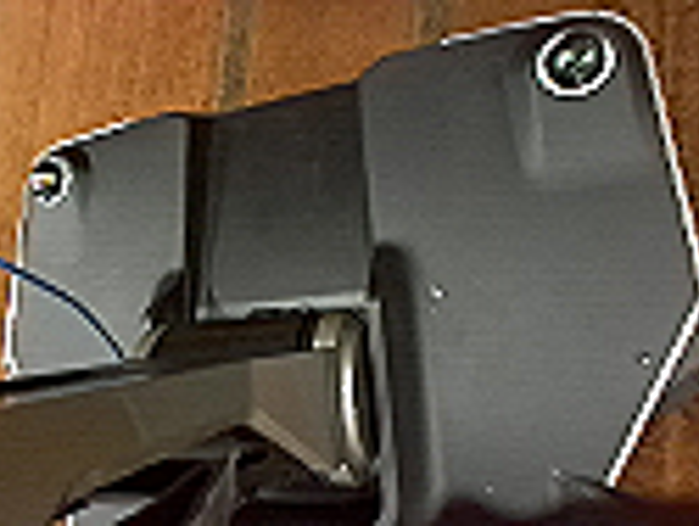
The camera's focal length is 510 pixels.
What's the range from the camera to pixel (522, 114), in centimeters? Approximately 40.9cm.
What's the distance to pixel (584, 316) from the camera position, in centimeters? Somewhere near 37.1cm.
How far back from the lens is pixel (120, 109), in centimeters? About 86.0cm from the camera.
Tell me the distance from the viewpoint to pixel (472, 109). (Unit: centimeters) Approximately 42.1cm.
